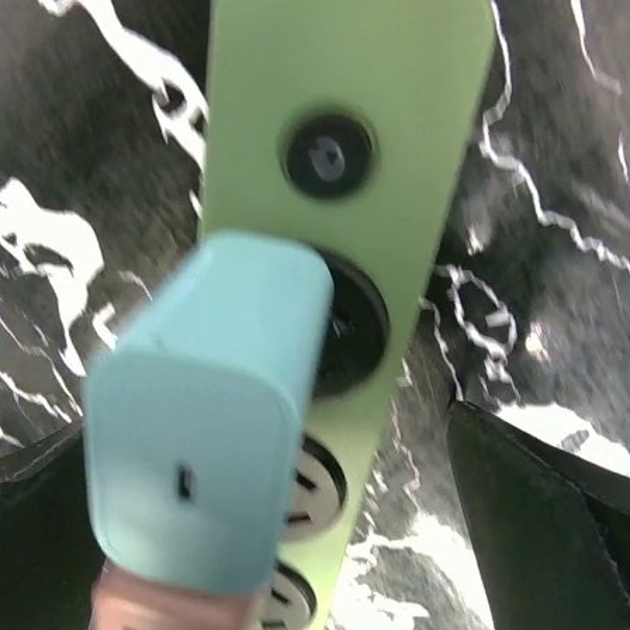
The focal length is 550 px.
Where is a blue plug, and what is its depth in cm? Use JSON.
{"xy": [198, 397], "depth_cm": 6.5}
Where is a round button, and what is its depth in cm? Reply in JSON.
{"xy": [331, 148], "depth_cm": 9.5}
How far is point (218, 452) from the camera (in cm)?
6.9
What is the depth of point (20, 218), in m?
0.14
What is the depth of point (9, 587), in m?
0.09
